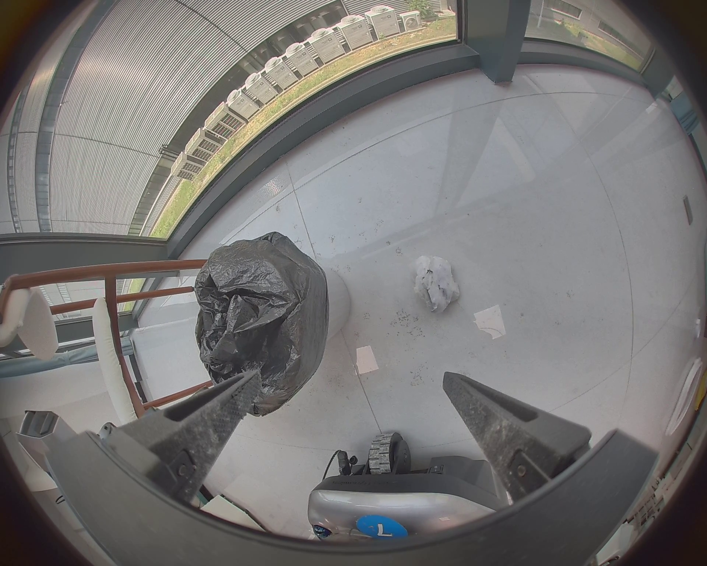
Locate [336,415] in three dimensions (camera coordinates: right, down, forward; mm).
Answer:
(-47, 385, 494)

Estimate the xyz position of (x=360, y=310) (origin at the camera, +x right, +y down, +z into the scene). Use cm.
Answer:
(1.8, 6.1, 44.9)

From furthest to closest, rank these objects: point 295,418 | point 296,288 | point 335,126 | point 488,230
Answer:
1. point 295,418
2. point 335,126
3. point 488,230
4. point 296,288

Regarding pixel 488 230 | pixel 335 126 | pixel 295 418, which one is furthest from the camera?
pixel 295 418

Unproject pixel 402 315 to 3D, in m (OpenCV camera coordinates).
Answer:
(0.111, 0.069, 0.416)

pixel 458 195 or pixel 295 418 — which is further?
pixel 295 418

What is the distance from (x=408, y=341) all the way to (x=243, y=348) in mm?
334

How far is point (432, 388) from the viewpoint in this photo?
0.400 meters

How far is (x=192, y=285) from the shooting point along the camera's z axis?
2.364 ft

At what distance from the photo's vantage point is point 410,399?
0.419 m

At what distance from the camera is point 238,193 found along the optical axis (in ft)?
1.879

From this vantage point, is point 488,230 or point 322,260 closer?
point 488,230

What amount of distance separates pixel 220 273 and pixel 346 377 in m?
0.392

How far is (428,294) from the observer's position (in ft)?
1.020

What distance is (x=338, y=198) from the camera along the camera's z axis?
450 mm

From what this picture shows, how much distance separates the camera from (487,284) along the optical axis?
350mm

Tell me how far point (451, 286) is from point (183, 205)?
97.1 centimetres

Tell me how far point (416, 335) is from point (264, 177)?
0.633 metres

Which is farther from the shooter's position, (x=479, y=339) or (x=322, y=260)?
(x=322, y=260)

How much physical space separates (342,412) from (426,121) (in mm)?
802

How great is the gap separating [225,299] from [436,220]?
418 millimetres

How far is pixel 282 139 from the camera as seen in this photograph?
0.442 meters

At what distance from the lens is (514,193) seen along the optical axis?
1.026 ft
